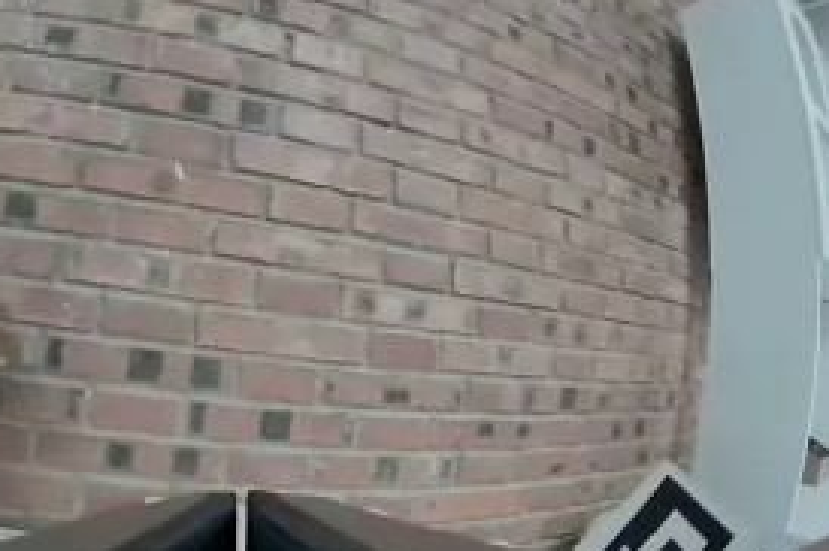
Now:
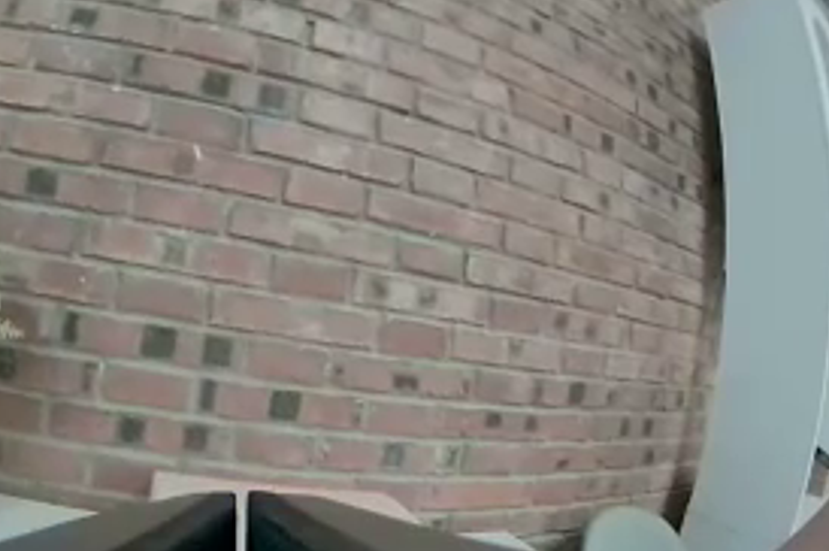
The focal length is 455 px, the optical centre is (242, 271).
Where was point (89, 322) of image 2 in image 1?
[73, 347]
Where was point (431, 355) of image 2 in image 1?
[421, 367]
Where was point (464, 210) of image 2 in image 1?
[448, 220]
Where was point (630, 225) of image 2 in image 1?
[615, 228]
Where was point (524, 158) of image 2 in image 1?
[507, 166]
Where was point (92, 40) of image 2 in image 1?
[69, 60]
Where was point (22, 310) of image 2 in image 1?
[5, 337]
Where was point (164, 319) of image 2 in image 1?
[151, 342]
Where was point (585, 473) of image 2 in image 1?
[579, 477]
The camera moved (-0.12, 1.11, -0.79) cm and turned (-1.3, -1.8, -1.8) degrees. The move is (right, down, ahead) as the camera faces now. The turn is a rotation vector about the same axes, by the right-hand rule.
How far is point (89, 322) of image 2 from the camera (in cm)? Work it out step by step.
In image 1: (73, 347)
Lens distortion: small
Without the rotation = (73, 347) rotated by (1.3, 1.8, 1.8) degrees = (88, 331)
Shift in y = 331 - 322 = 9 px, too small to triangulate
Depth ≈ 57.6 cm
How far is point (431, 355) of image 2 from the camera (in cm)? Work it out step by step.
In image 1: (421, 367)
Lens distortion: too large to triangulate
Depth ≈ 66.2 cm
